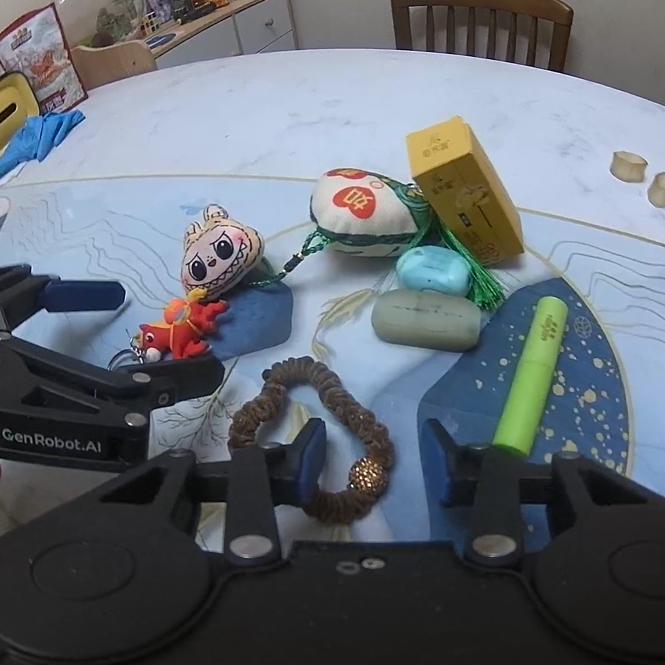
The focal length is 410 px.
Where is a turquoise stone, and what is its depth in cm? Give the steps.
Pixel: (432, 271)
Opposite edges: (396, 263), (470, 274)
Size in the image = √((470 - 396)² + (274 - 263)²) = 75 px
Physical size ≈ 3.8 cm
Distance = focal length × physical size / size in the image = 410 × 3.8 / 75 = 20.8 cm
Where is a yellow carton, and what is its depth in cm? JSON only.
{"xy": [464, 192], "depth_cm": 18.4}
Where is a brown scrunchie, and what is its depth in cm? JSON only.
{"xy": [344, 405], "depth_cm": 17.1}
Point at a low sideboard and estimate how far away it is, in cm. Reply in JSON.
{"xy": [229, 27], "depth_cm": 71.0}
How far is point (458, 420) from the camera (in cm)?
17.8
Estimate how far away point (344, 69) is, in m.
0.411
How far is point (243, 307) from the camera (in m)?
0.222
